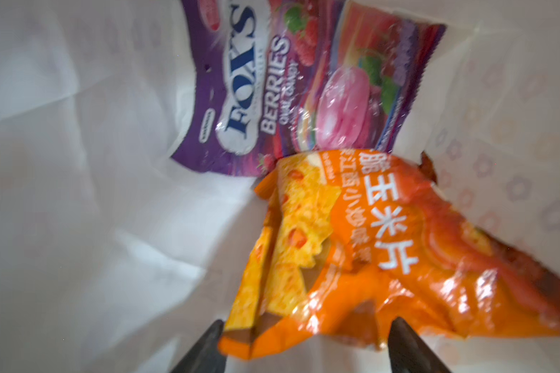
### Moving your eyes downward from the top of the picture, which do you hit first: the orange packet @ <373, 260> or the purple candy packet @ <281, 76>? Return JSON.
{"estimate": "the purple candy packet"}

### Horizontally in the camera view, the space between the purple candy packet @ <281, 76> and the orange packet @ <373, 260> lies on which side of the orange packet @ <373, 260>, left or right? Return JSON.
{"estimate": "left"}

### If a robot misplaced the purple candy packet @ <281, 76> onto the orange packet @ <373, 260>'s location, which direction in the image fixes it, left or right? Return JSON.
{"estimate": "left"}

